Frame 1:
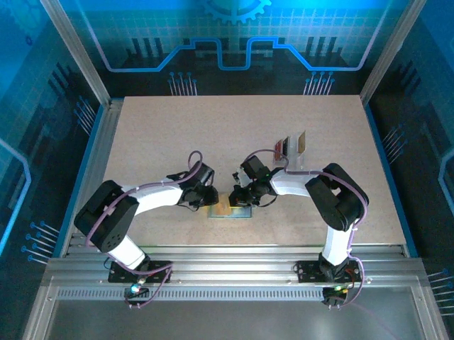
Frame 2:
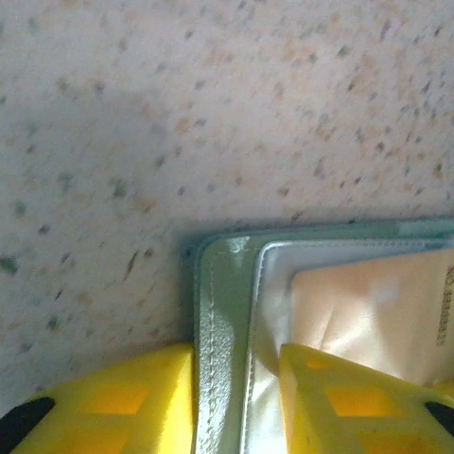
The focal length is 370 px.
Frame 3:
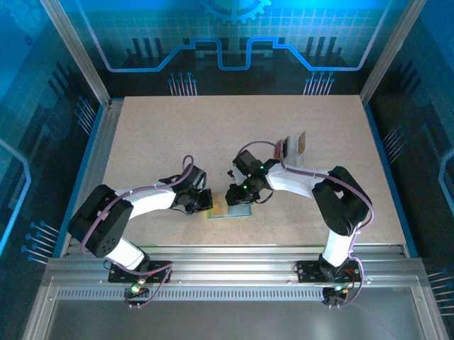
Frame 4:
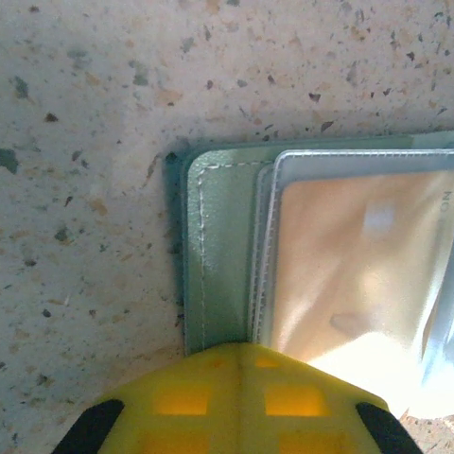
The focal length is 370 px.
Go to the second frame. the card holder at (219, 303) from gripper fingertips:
0.7 inches
